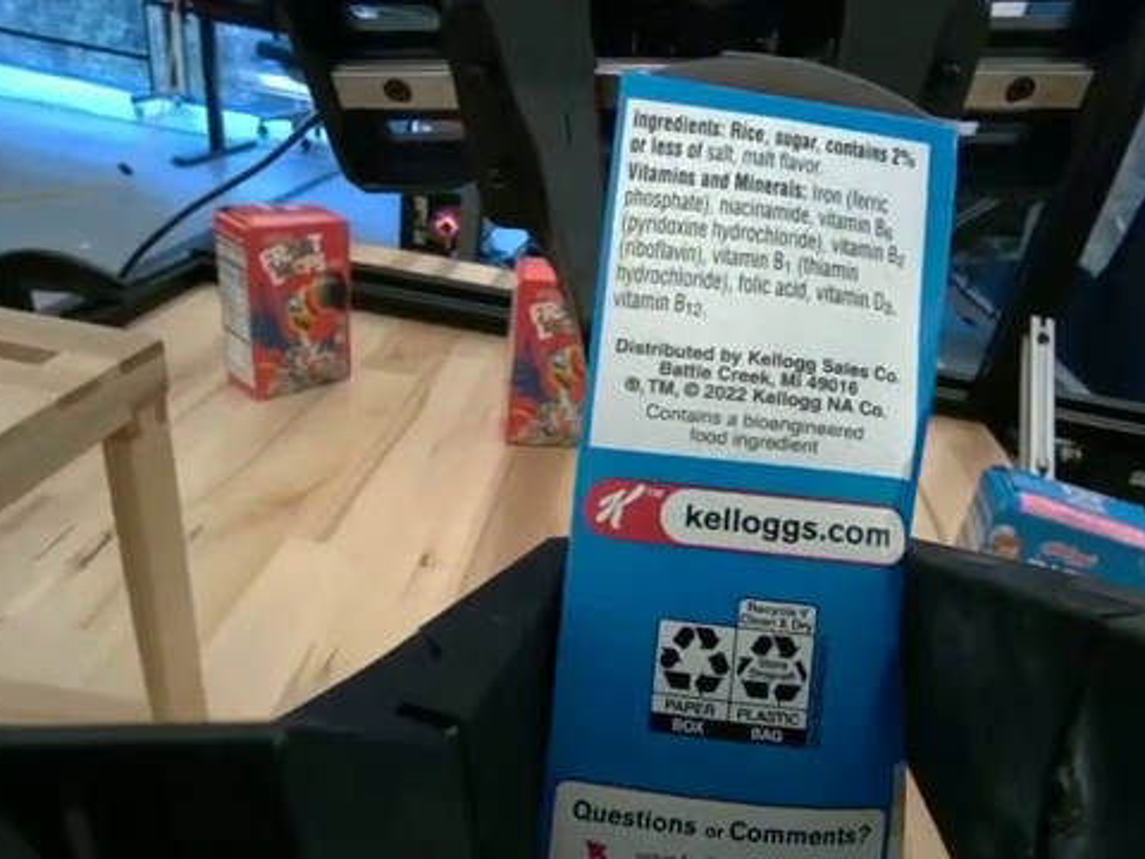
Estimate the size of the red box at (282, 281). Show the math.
True span ≈ 13.0 cm
Opposite edges: (282, 206), (282, 394)
Span in the image = 394 − 206 = 188 px
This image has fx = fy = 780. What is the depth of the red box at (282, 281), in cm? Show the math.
Depth = focal length × true span ÷ span in the image = 780 × 13.0 ÷ 188 = 53.9 cm
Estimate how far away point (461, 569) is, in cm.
42.6
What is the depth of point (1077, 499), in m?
0.35
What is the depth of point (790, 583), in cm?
8.9
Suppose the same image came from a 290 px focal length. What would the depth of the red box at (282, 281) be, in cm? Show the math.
Depth = focal length × true span ÷ span in the image = 290 × 13.0 ÷ 188 = 20.1 cm
